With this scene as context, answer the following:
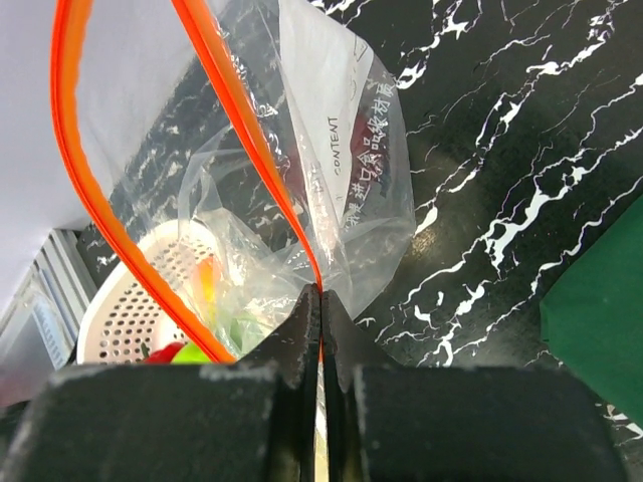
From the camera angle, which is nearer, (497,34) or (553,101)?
(553,101)

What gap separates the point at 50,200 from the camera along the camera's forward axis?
1.871 feet

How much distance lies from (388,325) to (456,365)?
0.062 m

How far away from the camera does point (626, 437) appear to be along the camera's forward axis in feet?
0.832

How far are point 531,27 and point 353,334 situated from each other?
0.308m

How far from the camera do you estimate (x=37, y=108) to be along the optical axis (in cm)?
46.9

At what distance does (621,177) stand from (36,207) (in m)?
0.690

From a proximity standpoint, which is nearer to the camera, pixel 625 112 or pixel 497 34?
pixel 625 112

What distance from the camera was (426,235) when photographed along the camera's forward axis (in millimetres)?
324

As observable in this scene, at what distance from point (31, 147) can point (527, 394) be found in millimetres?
624

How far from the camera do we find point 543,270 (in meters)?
0.282

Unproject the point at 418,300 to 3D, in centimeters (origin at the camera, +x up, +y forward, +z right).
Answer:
(-4.6, 32.4, 7.7)

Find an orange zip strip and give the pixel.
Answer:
[216, 60]

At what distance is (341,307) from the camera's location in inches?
4.81

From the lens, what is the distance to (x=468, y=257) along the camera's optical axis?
1.007 ft

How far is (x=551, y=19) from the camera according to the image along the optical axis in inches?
11.30

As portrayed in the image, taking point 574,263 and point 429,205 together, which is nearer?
point 574,263

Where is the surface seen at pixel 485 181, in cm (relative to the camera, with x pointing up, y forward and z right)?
(5.0, 30.4, 12.4)
